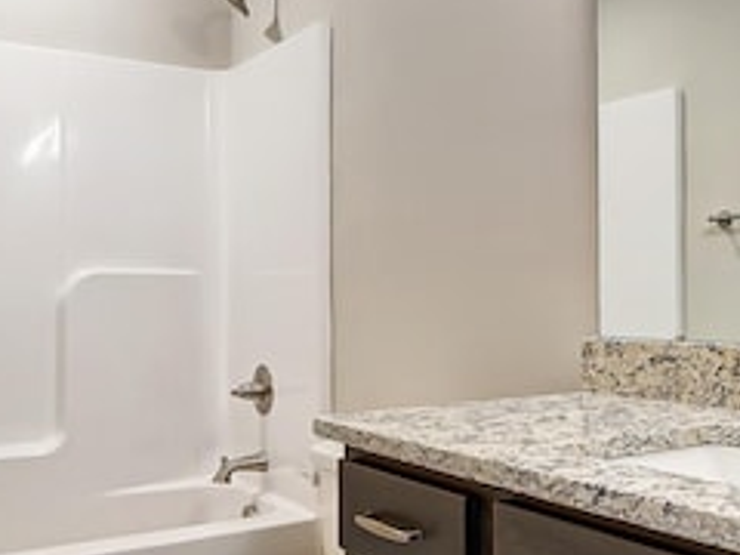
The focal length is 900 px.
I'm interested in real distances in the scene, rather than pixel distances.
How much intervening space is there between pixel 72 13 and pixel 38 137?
44 cm

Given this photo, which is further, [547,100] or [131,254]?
[131,254]

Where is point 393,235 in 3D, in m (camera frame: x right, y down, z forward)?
(0.07, -0.11, 2.33)

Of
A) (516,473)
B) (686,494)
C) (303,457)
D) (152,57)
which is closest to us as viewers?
(686,494)

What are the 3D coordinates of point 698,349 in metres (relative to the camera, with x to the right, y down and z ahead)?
(0.56, 0.12, 1.46)

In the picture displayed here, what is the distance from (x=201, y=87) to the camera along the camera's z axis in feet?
11.0

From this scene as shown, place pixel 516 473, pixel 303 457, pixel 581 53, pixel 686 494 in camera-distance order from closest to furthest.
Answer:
pixel 686 494
pixel 516 473
pixel 581 53
pixel 303 457

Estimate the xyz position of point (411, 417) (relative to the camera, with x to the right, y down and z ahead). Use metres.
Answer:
(0.07, 0.22, 1.45)

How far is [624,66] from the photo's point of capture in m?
1.64

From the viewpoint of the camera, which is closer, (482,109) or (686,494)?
(686,494)

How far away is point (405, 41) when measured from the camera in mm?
2286

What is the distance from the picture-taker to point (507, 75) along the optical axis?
193 centimetres

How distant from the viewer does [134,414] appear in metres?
3.21

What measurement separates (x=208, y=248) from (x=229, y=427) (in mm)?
637

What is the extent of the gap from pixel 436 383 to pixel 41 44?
1857 mm

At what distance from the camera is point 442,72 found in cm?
214

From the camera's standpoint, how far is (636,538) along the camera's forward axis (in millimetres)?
879

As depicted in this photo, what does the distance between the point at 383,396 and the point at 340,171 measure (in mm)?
651

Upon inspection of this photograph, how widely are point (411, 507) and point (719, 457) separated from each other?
43cm

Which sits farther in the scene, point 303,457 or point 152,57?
point 152,57

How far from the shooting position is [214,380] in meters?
3.32

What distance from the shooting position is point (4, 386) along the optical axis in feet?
10.0

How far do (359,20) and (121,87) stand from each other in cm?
108
